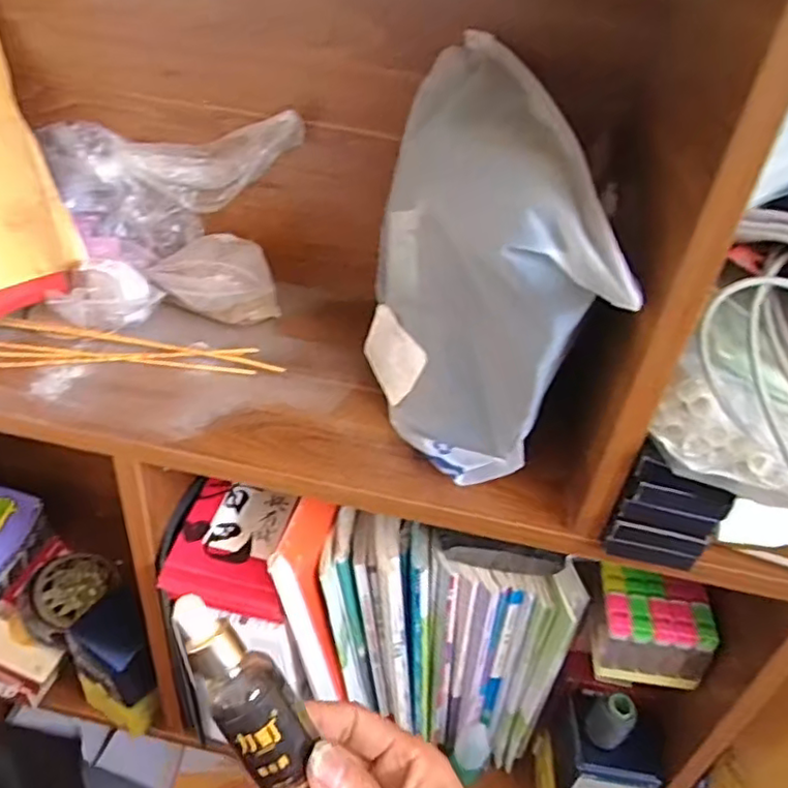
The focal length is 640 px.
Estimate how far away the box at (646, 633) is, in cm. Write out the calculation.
Edges: (589, 630), (718, 631)
Actual span ≈ 9.9 cm
Apparent span = √((718 - 589)² + (631 - 630)²) = 129 px
Distance = focal length × actual span / apparent span = 640 × 9.9 / 129 = 49.1 cm
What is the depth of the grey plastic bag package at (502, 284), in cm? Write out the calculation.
Edges: (485, 31), (485, 482)
Actual span ≈ 28.0 cm
Apparent span = 482 - 31 = 451 px
Distance = focal length × actual span / apparent span = 640 × 28.0 / 451 = 39.7 cm
